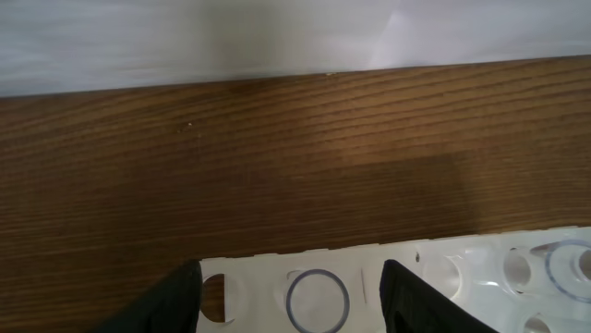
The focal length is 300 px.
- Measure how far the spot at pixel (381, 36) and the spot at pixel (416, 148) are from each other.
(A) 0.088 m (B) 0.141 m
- (A)
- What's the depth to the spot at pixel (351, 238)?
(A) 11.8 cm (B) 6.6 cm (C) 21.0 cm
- (C)
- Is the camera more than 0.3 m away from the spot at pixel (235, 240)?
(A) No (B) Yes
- (A)
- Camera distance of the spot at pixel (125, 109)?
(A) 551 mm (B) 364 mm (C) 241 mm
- (C)
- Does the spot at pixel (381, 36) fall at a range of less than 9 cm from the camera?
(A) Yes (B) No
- (B)
